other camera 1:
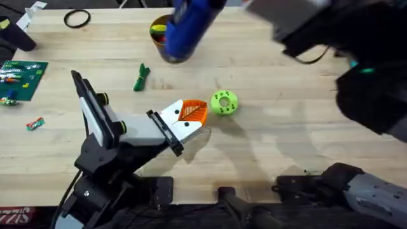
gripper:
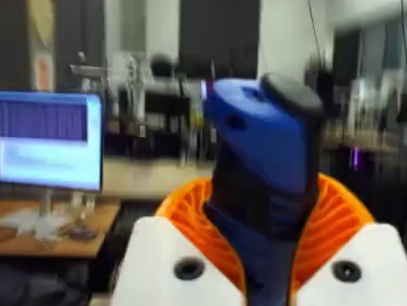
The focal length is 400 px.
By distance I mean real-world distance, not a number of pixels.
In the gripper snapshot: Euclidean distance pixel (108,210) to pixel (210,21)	3.01 m.
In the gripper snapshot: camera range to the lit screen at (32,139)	1.65 m.
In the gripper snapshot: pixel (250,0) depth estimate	4.38 m.
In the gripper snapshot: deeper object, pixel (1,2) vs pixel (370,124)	Pixel (370,124).
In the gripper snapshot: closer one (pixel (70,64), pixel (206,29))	Pixel (70,64).
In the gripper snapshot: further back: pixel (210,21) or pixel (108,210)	Pixel (210,21).
